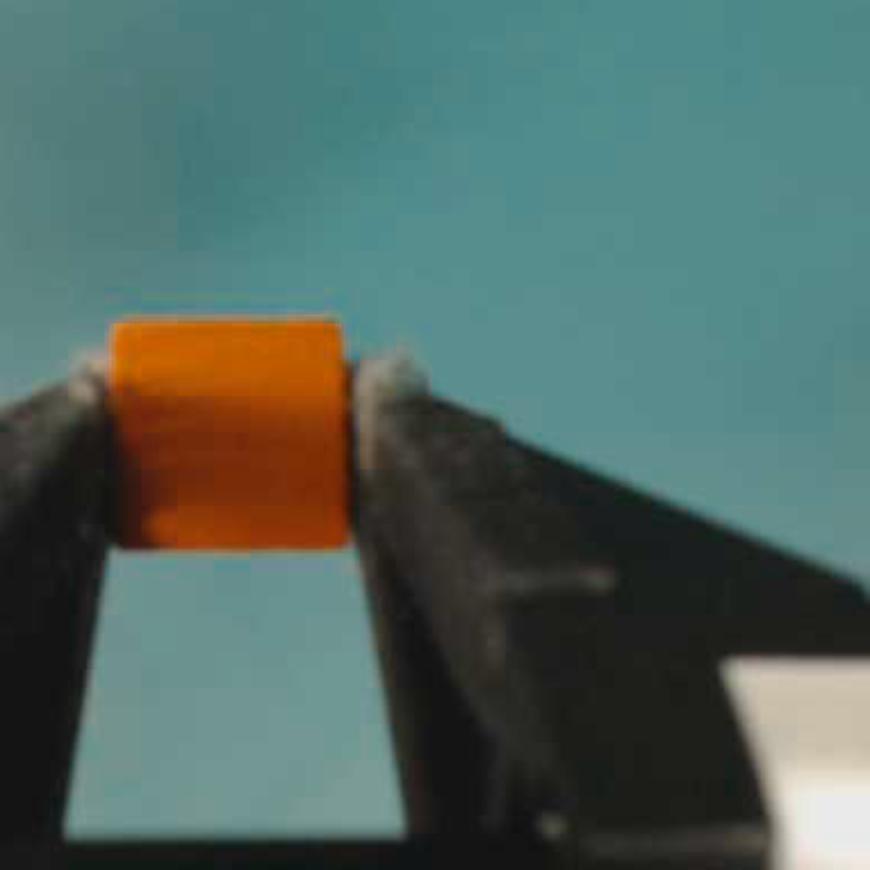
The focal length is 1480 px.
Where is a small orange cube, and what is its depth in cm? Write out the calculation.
Pixel: (231, 433)
Endpoints: (115, 435), (349, 435)
Size in pixels = 349 - 115 = 234 px
Real size: about 2.2 cm
Depth = focal length * real size / size in pixels = 1480 * 2.2 / 234 = 13.9 cm
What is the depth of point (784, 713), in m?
0.079
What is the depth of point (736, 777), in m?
0.078
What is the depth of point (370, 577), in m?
0.140
